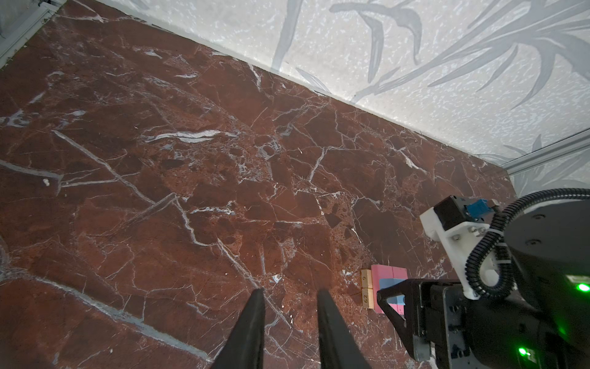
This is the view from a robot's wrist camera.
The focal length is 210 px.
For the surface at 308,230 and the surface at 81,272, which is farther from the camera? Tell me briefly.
The surface at 308,230 is deeper.
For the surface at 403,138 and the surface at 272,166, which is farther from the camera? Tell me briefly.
The surface at 403,138 is deeper.
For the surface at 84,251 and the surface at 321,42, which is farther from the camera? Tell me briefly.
The surface at 321,42 is deeper.
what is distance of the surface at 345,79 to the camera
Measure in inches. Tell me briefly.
The surface at 345,79 sits about 18.5 inches away.
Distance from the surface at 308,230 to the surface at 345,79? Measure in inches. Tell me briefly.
Roughly 13.3 inches in a straight line.
